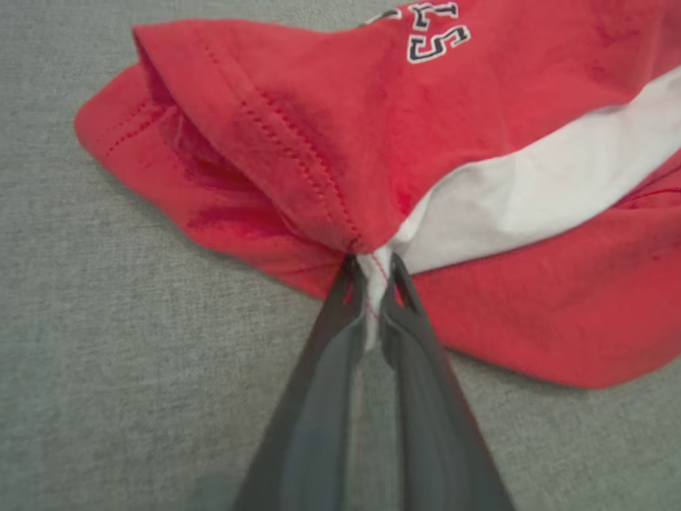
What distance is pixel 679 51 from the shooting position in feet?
0.415

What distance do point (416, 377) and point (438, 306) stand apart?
3.7 centimetres

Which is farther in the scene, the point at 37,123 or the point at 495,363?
the point at 37,123

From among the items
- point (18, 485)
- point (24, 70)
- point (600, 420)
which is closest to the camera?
point (18, 485)

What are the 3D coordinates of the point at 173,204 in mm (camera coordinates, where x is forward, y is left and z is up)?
(98, 46, 14)

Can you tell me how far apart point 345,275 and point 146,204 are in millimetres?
69

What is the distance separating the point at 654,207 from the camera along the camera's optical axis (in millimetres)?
111

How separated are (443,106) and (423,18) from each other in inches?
1.24

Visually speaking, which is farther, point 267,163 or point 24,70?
point 24,70

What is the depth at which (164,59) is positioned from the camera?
3.21 inches

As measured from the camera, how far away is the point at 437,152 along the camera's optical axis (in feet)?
0.290

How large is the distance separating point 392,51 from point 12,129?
127 millimetres

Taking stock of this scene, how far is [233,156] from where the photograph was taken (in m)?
0.082

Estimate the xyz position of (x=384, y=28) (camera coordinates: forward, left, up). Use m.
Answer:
(0.089, -0.012, 0.061)

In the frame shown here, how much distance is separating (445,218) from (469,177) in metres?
0.013

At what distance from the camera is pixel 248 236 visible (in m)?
0.098

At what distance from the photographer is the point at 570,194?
98 millimetres

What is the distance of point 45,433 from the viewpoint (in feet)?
0.266

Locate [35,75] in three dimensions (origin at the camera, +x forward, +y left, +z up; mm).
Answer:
(128, 114, 67)

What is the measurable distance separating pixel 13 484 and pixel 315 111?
0.105 m

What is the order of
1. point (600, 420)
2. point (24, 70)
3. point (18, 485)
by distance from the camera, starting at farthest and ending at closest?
point (24, 70) → point (600, 420) → point (18, 485)

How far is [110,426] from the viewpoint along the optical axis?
0.274 feet

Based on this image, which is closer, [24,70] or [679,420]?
[679,420]
